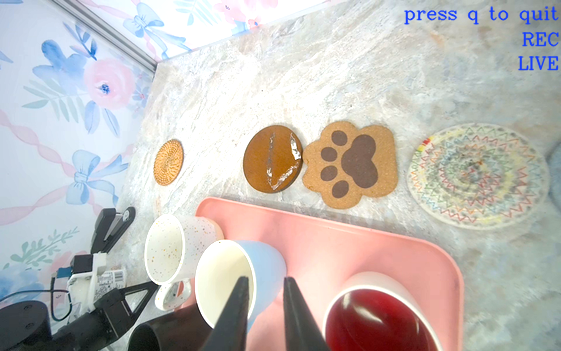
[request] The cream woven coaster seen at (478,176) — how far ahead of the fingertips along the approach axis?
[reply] approx. 12.3 cm
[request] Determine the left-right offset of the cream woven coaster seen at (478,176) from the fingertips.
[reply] right by 21.9 cm
